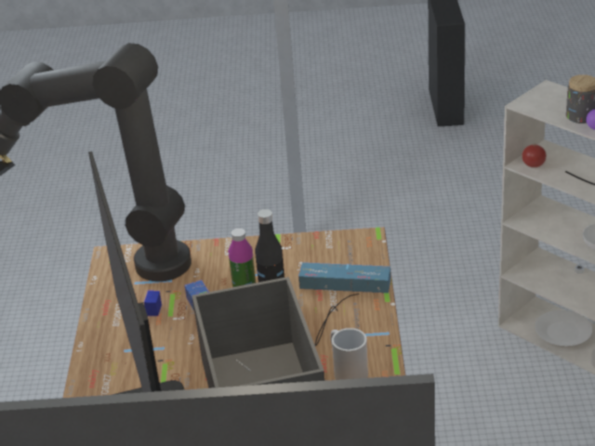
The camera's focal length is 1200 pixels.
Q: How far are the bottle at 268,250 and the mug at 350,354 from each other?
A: ~0.32 m.
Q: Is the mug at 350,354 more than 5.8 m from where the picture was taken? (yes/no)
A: No.
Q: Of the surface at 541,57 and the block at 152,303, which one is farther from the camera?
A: The surface at 541,57.
